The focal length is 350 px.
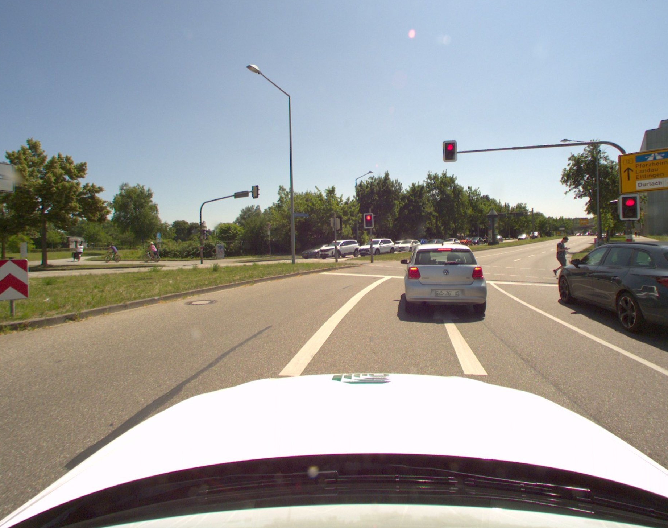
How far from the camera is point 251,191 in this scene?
2732 cm

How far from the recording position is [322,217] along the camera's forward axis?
41187 millimetres

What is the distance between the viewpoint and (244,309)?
828 centimetres

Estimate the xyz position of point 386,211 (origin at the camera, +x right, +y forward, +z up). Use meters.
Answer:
(7.25, 47.30, 7.15)

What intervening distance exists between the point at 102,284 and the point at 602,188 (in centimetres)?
3762

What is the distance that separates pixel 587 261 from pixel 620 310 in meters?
1.81

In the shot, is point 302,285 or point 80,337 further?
point 302,285

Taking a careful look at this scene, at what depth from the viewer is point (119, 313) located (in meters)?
8.39

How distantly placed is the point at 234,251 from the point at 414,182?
1198 inches

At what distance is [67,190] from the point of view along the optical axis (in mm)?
28795

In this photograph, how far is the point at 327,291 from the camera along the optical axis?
11.0 meters

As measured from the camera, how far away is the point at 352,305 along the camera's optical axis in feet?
28.0

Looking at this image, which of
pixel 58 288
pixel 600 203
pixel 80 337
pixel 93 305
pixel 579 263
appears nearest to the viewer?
pixel 80 337

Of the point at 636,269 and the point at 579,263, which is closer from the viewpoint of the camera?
the point at 636,269

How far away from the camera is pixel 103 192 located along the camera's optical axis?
3259cm

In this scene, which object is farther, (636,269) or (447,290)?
(447,290)

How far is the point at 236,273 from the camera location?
15078 millimetres

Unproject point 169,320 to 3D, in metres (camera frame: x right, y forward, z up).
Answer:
(-3.28, 7.38, -1.09)

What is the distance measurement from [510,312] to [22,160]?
37.1 m

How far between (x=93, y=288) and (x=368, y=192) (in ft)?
131

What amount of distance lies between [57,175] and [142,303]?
27183 mm

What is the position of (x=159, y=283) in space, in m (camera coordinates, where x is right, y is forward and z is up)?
(-5.88, 12.36, -0.61)

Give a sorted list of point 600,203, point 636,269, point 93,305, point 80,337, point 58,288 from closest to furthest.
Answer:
1. point 636,269
2. point 80,337
3. point 93,305
4. point 58,288
5. point 600,203
